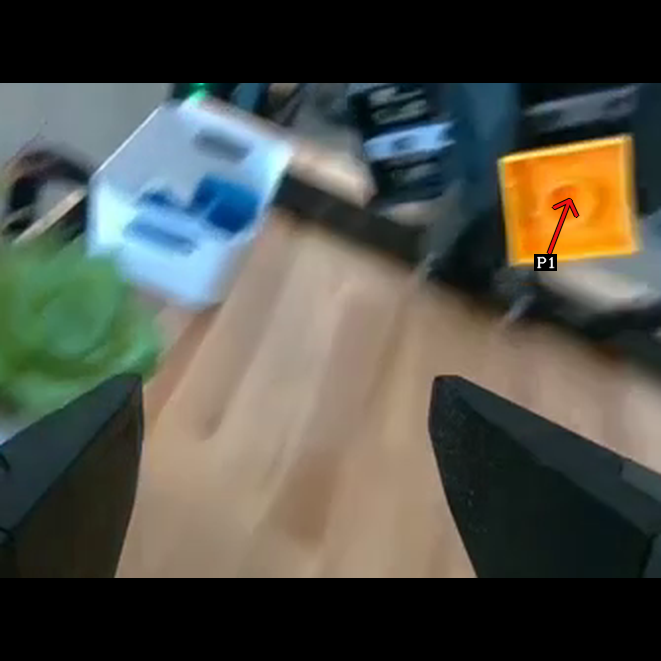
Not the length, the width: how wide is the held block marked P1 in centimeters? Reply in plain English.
Approximately 4 centimeters.
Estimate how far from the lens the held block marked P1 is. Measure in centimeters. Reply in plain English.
Roughly 20 centimeters from the viewpoint.
